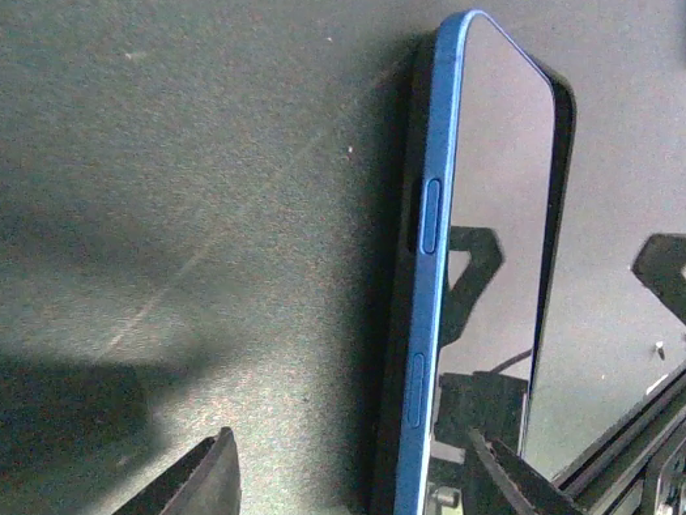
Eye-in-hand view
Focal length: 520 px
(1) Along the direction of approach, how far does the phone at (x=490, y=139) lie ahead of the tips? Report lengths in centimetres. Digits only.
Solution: 6.3
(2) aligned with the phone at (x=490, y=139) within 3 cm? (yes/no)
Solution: No.
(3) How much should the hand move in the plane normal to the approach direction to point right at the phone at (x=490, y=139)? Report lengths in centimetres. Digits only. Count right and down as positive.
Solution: [3.5, -4.9]
